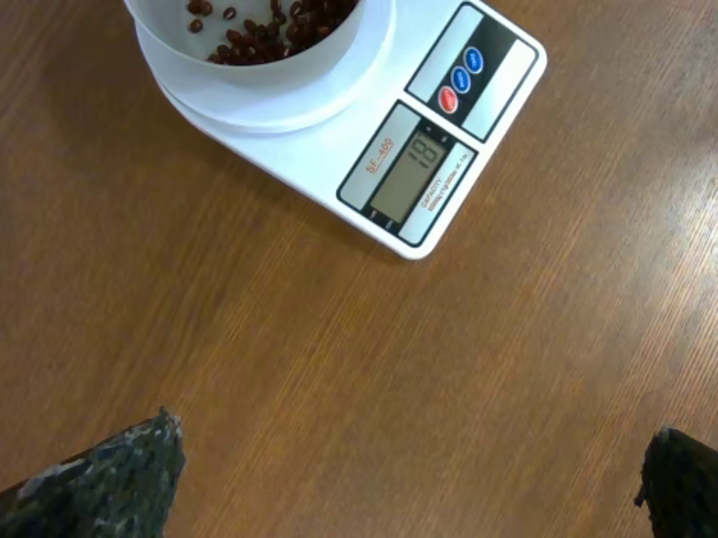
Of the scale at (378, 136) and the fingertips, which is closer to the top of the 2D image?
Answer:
the scale at (378, 136)
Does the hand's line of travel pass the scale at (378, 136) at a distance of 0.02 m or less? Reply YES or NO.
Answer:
NO
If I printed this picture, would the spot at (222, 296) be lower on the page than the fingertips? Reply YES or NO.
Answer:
NO
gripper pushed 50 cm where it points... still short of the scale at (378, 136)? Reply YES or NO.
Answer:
NO
